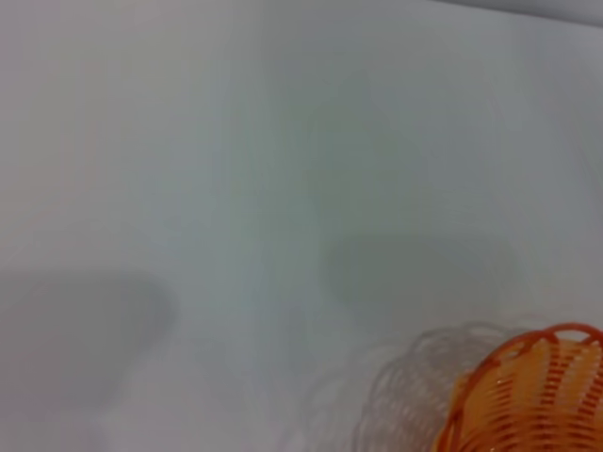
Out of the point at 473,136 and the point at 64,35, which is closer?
the point at 64,35

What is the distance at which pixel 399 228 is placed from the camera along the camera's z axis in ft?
0.890

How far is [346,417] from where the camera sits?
0.723ft

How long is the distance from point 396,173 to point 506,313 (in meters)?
0.085

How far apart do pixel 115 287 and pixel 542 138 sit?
0.261m

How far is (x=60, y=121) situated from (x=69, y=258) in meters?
0.058

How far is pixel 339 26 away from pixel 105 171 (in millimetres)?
160

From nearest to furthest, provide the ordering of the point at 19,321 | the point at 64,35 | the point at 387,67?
1. the point at 19,321
2. the point at 64,35
3. the point at 387,67

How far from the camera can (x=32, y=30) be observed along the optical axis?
0.795ft

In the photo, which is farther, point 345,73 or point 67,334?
point 345,73

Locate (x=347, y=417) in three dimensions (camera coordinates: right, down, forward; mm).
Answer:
(20, 72, 220)

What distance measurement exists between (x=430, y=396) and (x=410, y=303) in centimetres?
4.0

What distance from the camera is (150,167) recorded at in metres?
0.234

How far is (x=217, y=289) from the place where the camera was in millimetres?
223

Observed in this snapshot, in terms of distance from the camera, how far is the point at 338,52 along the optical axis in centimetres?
30.7

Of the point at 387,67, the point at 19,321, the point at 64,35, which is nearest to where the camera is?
the point at 19,321

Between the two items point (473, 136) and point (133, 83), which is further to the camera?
point (473, 136)

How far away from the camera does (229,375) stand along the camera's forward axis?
0.210 metres

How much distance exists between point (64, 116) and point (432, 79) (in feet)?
0.655

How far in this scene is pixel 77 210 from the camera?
0.706 ft

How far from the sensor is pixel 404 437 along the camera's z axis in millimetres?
226

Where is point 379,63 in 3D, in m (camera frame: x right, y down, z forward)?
(0.046, -0.091, 0.316)

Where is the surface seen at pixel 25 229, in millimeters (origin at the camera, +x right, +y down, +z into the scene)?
(-95, 0, 205)
